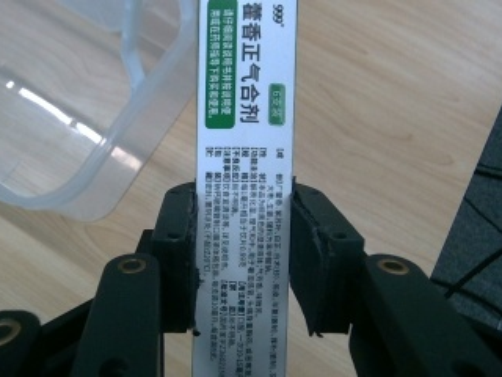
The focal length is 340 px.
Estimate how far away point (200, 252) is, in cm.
9.6
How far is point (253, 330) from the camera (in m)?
0.096
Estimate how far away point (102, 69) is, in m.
0.318
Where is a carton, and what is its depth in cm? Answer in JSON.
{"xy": [248, 157], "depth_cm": 9.7}
